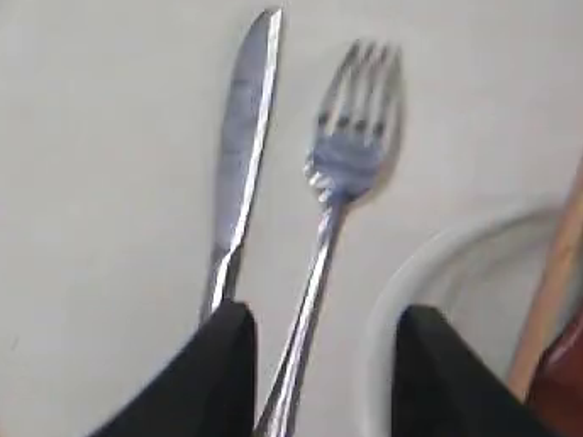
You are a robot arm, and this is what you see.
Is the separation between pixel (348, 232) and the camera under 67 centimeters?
Yes
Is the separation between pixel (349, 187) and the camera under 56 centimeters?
Yes
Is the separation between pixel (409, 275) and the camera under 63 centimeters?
Yes
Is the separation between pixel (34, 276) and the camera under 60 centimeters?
Yes
